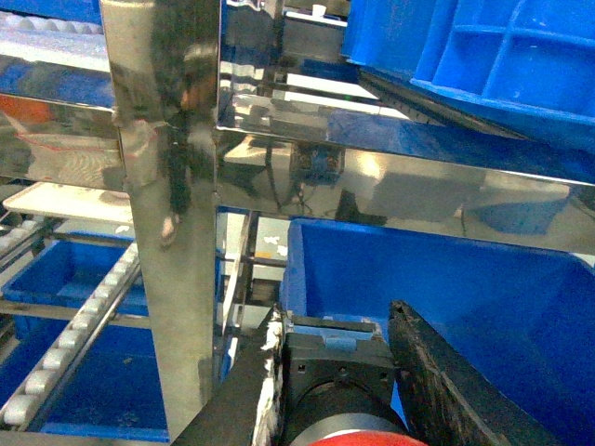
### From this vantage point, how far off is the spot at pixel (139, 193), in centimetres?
Somewhere near 15.9 centimetres.

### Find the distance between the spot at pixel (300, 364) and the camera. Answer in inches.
Roughly 3.2 inches.

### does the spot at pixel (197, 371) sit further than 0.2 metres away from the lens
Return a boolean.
true

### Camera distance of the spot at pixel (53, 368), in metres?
It's roughly 0.488 metres from the lens.

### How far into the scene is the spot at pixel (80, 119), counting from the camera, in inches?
Close to 5.5 inches.

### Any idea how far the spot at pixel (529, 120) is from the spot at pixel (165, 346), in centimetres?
They're about 21.5 centimetres apart.

